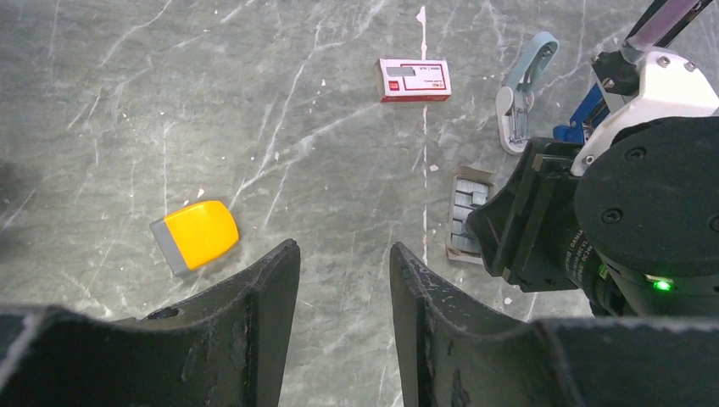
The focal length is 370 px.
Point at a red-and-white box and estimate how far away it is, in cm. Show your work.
Location: (413, 80)
Endpoints: (413, 60), (413, 101)
Size in pixels = 101 − 60 = 41 px
True size ≈ 3.9 cm
Depth = focal length × true size ÷ size in pixels = 370 × 3.9 ÷ 41 = 35.2 cm
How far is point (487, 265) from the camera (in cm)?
27.4
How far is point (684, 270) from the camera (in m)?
0.103
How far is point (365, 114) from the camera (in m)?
0.339
